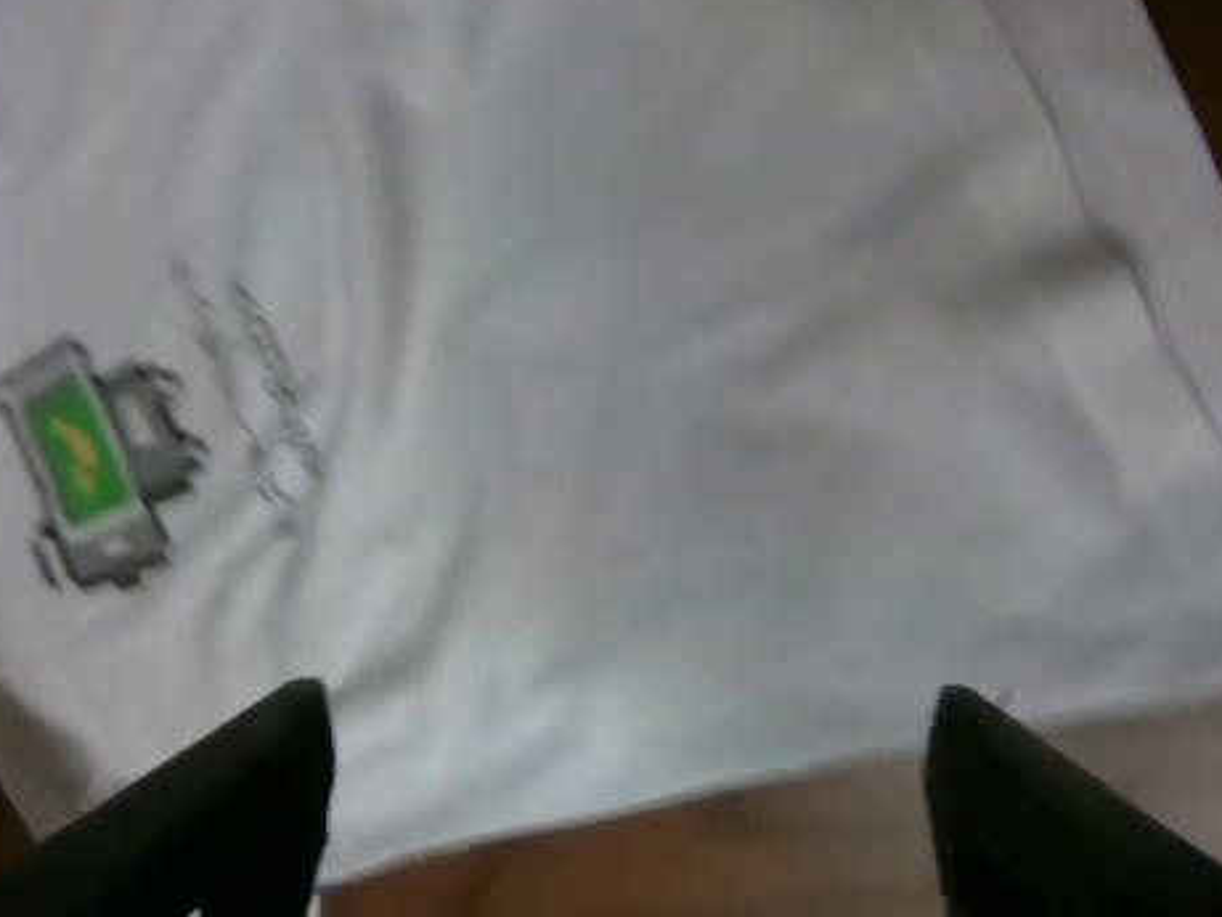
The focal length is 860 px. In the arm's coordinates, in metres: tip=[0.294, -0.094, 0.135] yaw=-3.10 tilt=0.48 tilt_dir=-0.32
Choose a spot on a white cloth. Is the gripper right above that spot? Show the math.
White cloth: at (618, 271)
Spot straight below the gripper: (882, 436)
Gap right in the image ≈ -0.076 m
Gap up in the image ≈ 0.040 m
Image right, in the arm's axes = (cos(yaw), sin(yaw)) = (cos(-3.10), sin(-3.10)) = (-0.999, -0.042)
Image up, in the arm's axes = (-sin(yaw), cos(yaw)) = (0.042, -0.999)
Move = gap right * image right + gap up * image up = -0.076 * (-0.999, -0.042) + 0.040 * (0.042, -0.999) = (0.078, -0.037) m
Goal = tip + move = (0.294, -0.094) + (0.078, -0.037) = (0.372, -0.131) m
Length of the move = sqrt(0.078^2 + (-0.037)^2) = 0.086 m
Lined up (within 0.02 m)? 0.086 >= 0.02, so no
